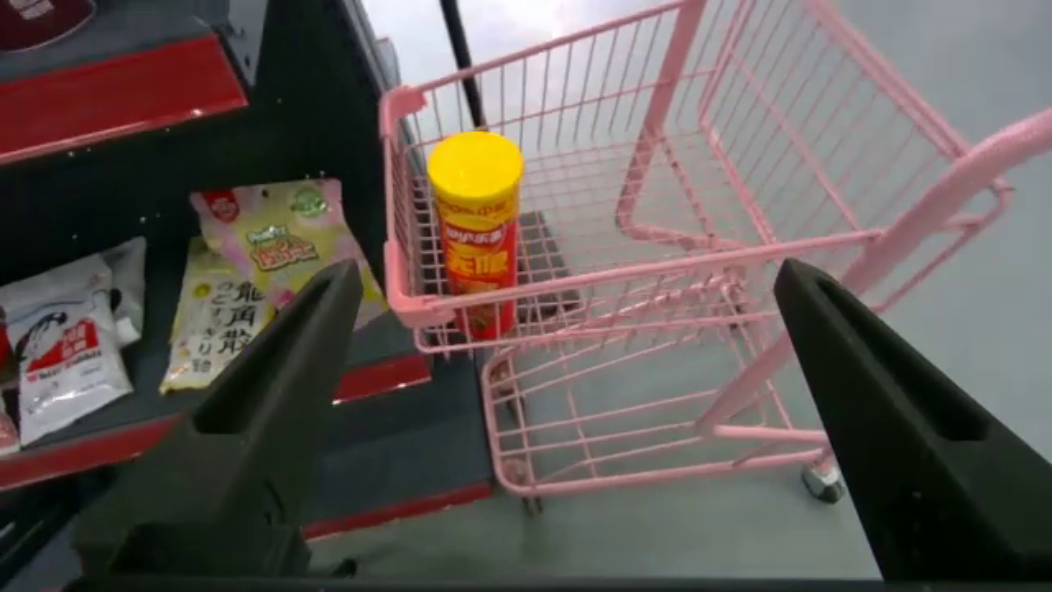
For my lab report, what is the width of the yellow lid? Measure in metres. Tell me briefly.
For the yellow lid, the width is 0.067 metres.

